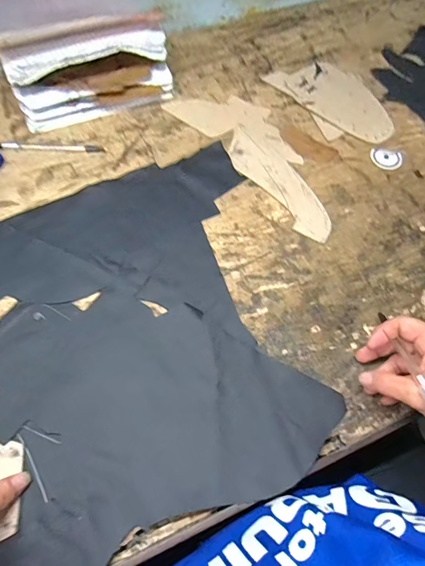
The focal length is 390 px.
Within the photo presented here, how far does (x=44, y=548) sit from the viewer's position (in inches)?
11.46

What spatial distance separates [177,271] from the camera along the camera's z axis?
42.2cm

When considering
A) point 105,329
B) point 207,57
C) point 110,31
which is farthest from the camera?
point 207,57

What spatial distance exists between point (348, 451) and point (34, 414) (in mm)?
286

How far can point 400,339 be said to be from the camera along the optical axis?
343mm

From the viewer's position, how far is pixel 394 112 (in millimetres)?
555

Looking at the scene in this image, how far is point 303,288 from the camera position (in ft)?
1.386

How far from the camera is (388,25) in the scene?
25.79 inches

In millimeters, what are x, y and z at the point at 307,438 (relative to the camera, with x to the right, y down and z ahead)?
(87, 141, 344)

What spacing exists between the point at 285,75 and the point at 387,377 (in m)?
0.456

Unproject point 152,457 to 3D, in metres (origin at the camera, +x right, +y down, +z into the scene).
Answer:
(-0.053, 0.156, 0.338)

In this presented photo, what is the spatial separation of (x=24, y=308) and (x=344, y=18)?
650mm

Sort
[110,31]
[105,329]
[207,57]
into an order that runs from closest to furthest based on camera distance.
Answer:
[105,329]
[110,31]
[207,57]

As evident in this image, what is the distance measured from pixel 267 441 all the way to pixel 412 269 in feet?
0.831

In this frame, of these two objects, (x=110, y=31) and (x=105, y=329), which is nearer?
(x=105, y=329)

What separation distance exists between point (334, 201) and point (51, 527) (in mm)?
442

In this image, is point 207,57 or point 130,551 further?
point 207,57

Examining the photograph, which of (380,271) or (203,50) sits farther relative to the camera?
(203,50)

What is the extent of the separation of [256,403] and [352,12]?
650mm

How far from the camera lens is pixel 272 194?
481 millimetres

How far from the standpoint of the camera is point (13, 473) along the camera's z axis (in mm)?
318

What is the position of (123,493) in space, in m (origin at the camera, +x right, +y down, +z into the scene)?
(-0.075, 0.179, 0.321)

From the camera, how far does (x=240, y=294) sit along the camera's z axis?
416 millimetres
